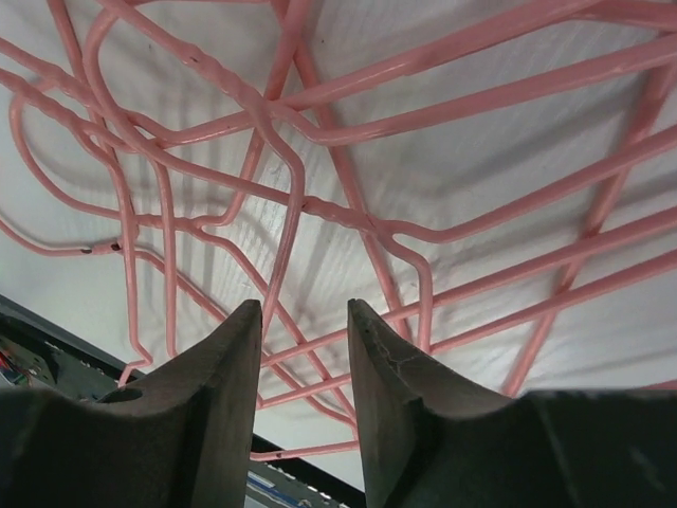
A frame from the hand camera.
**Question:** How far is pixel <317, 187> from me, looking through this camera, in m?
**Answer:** It's roughly 0.148 meters from the lens.

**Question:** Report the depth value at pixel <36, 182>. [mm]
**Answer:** About 207 millimeters.

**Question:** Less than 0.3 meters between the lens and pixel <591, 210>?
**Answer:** yes

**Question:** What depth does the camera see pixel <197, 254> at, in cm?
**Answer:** Around 20.0 centimeters.

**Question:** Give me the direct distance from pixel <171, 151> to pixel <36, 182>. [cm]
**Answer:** I'd say 9.6 centimeters.

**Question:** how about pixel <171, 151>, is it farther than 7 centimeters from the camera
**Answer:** yes

